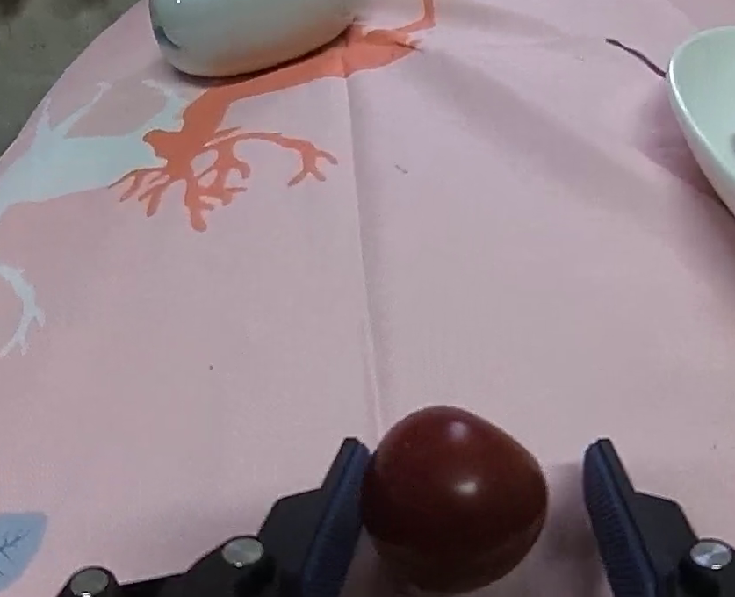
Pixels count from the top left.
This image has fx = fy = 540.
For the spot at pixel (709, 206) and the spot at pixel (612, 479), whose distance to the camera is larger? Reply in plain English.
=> It would be the spot at pixel (709, 206).
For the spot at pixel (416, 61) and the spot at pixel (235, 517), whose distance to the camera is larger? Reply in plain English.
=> It would be the spot at pixel (416, 61).
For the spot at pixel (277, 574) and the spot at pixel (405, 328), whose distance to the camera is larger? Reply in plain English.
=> It would be the spot at pixel (405, 328).
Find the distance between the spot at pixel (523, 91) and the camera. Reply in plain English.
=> Somewhere near 9.3 in.
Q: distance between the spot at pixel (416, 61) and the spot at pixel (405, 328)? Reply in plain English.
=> I get 6.9 in.
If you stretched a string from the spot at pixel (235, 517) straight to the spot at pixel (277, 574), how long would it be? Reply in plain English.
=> Somewhere around 2.0 in.
